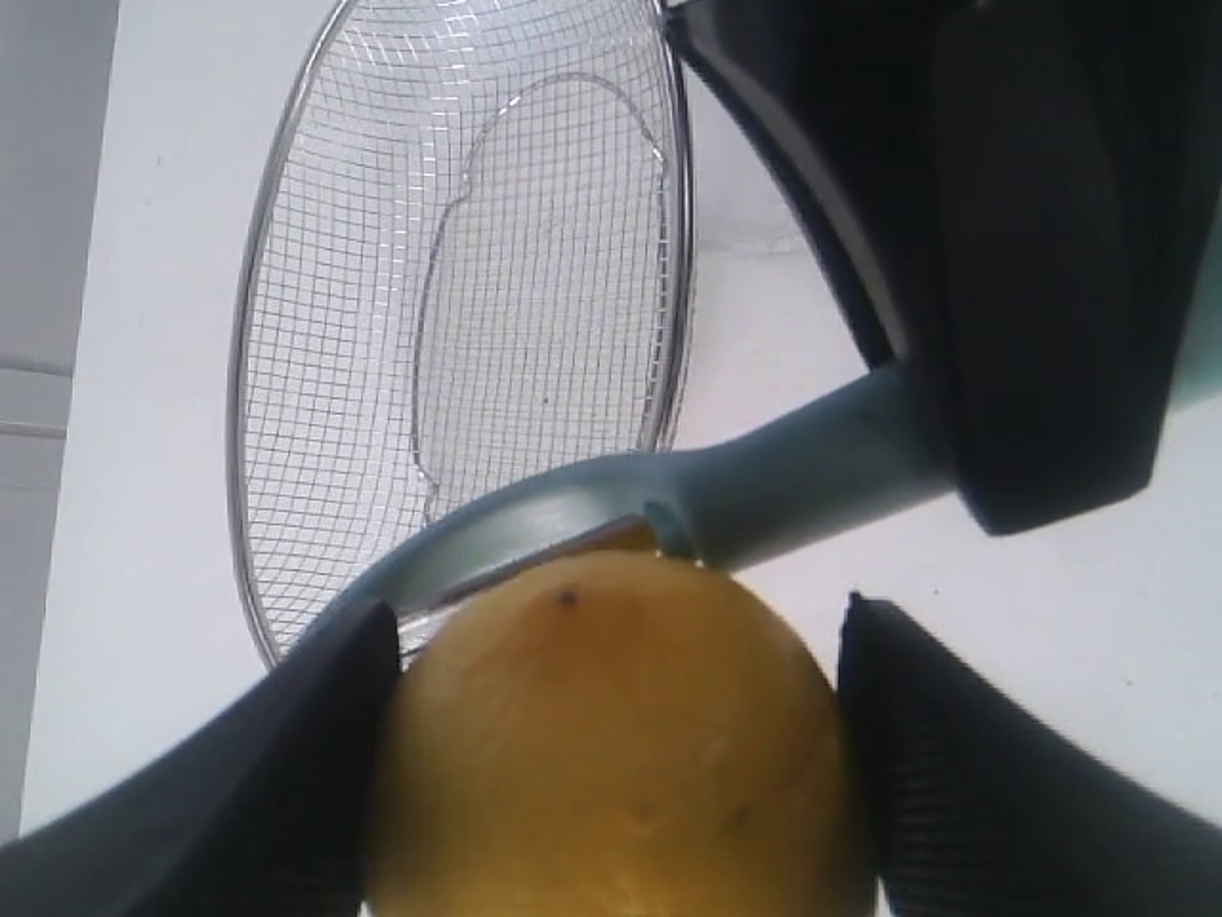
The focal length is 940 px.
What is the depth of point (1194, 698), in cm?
23.9
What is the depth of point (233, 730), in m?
0.085
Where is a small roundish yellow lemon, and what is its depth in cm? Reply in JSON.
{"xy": [613, 744], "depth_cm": 8.7}
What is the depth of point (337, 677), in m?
0.095
